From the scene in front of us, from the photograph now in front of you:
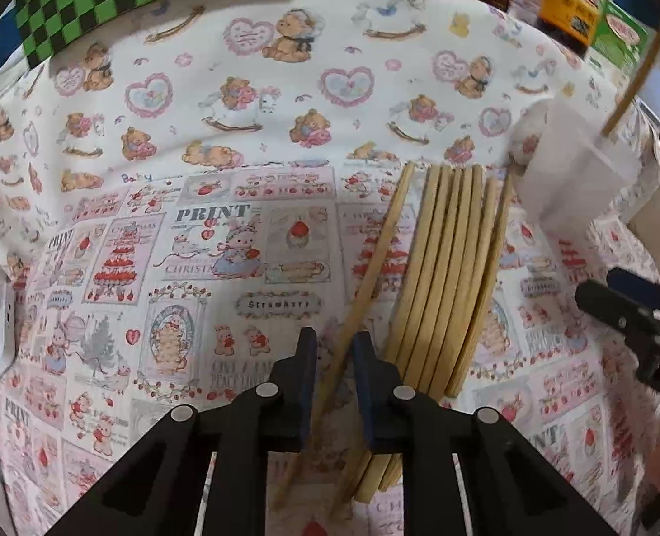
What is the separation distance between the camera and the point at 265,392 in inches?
2.93

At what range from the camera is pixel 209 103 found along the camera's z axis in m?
0.146

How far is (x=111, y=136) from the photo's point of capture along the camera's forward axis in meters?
0.140

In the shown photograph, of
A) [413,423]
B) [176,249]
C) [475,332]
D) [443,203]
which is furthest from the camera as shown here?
[443,203]

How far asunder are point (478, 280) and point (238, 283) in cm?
13.7

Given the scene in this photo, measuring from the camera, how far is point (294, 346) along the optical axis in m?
0.128

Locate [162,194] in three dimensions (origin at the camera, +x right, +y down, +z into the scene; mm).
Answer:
(-130, -57, 181)

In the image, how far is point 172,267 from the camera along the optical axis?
14.7 cm

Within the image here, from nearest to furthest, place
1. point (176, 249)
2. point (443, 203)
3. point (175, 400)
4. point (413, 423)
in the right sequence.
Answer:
point (413, 423), point (175, 400), point (176, 249), point (443, 203)

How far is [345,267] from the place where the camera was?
0.154 metres

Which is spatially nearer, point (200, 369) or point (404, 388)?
point (404, 388)

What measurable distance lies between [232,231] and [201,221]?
26 mm

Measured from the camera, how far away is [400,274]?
0.153 m

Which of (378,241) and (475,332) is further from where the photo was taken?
(378,241)

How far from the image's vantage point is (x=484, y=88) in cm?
15.3

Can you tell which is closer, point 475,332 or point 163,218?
point 475,332

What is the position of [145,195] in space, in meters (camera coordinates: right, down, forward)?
(-0.147, -0.058, 0.181)

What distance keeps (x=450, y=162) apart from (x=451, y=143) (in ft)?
0.067

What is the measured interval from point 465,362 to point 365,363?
0.064 m

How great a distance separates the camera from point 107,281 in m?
0.139

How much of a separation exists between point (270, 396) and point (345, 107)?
0.178 metres

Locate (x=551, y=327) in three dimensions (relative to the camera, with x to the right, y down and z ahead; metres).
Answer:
(0.144, 0.039, 0.135)
